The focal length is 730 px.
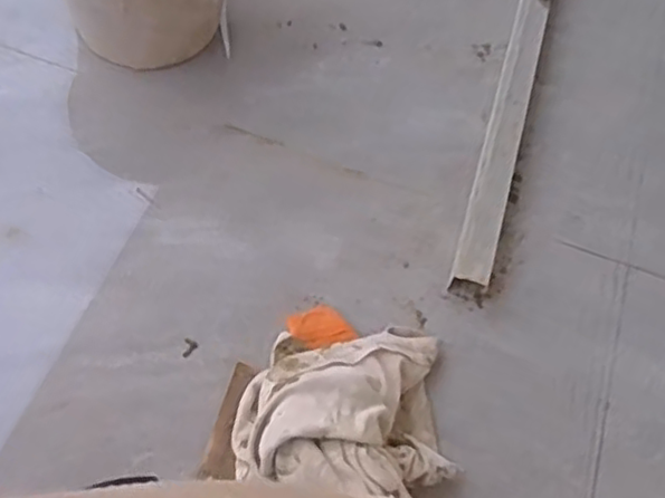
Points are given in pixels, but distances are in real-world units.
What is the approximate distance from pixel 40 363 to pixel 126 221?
180 millimetres

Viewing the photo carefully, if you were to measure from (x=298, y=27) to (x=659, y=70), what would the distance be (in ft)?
1.596

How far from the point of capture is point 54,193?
79.2cm

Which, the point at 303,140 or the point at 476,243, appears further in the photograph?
the point at 303,140

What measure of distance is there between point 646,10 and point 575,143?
0.284 metres

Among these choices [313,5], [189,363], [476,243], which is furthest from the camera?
[313,5]

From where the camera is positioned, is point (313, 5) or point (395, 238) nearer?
point (395, 238)

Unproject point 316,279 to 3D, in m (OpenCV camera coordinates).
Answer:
(-0.021, 0.032, 0.808)

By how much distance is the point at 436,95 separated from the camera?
3.138ft

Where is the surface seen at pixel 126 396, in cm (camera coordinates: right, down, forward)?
(-20.7, 14.7, 71.3)

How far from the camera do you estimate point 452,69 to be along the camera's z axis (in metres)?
0.981

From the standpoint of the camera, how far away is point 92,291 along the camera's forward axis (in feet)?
2.442

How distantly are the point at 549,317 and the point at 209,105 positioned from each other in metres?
0.464

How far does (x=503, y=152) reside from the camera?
881 millimetres

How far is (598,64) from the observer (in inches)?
40.65

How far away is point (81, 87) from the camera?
883 millimetres

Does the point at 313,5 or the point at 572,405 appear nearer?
the point at 572,405

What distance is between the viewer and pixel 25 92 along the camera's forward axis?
0.870m

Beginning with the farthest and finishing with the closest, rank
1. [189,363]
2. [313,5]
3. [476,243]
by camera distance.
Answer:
[313,5]
[476,243]
[189,363]

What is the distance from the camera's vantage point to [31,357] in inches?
27.92

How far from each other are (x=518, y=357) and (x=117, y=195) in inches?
18.34

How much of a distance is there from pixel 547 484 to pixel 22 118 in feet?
2.302

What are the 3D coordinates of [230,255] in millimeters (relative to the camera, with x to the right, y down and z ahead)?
(-115, 6, 800)
